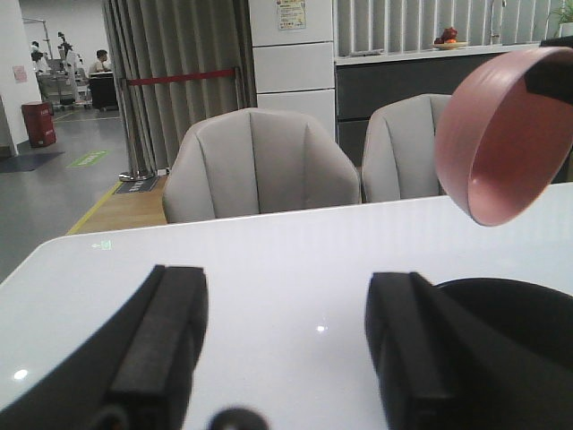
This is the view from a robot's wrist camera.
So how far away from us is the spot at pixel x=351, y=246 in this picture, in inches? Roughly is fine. 29 inches
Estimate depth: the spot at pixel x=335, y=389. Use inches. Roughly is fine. 17 inches
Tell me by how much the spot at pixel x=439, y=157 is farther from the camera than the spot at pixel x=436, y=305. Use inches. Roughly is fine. 9 inches
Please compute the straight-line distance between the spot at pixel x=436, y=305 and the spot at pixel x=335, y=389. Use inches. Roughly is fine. 15 inches
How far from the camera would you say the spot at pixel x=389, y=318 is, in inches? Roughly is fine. 4 inches
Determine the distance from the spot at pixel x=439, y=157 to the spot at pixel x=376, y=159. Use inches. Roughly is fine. 32 inches
